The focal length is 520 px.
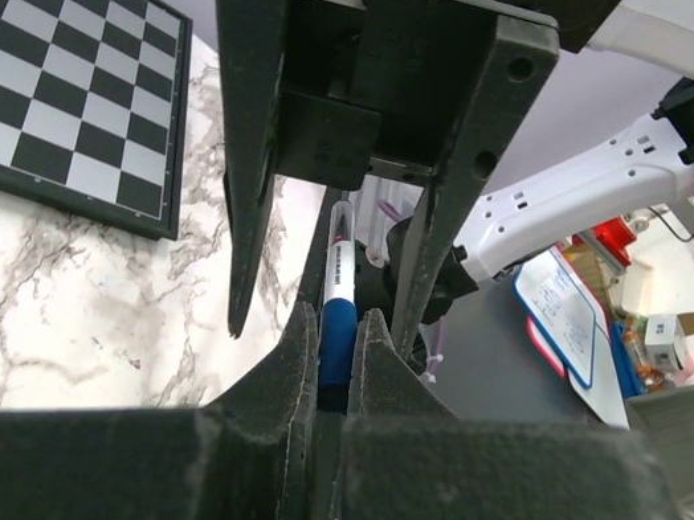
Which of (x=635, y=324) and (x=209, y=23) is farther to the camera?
(x=635, y=324)

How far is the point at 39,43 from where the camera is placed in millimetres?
428

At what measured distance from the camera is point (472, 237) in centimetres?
45.2

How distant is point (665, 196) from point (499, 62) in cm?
32.2

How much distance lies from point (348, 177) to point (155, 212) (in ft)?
0.832

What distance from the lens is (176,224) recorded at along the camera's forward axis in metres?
0.429

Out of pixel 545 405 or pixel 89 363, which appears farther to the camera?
pixel 545 405

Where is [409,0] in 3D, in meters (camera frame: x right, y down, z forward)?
(0.019, -0.077, 0.152)

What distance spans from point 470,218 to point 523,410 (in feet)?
1.147

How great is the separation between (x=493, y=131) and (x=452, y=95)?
0.022 m

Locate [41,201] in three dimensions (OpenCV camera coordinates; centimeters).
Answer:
(-21.8, -4.2, 37.6)

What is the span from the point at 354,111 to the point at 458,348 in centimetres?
51.5

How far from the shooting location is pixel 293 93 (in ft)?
0.598

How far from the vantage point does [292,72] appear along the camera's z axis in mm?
180

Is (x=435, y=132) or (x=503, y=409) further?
(x=503, y=409)

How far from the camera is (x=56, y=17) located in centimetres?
45.4

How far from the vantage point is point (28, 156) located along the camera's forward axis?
0.369m

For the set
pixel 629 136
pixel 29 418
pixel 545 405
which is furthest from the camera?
pixel 545 405

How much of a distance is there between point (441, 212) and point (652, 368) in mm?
2487

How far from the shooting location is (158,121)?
476mm

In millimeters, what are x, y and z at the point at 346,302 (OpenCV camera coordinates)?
(0, 12, 151)

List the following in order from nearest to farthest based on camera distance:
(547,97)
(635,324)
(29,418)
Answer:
(29,418) < (547,97) < (635,324)

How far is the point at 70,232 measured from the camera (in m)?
0.385
